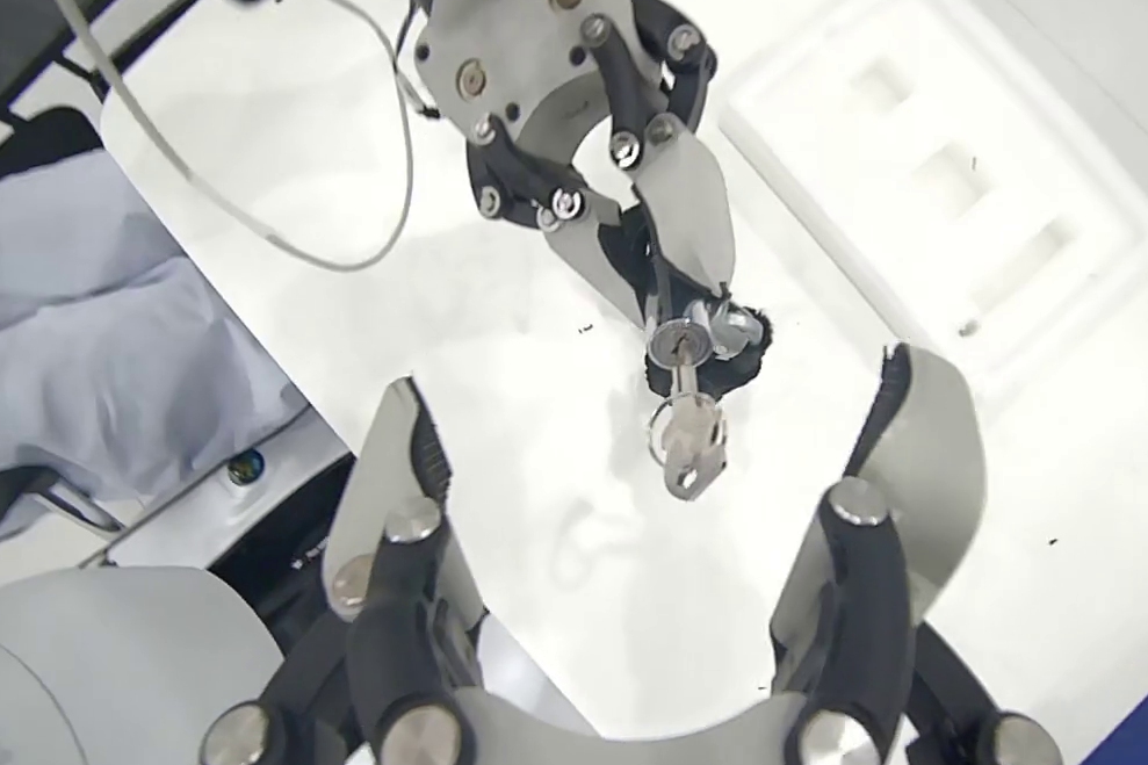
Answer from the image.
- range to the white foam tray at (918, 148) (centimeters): 43.3
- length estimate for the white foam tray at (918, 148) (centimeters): 32.9
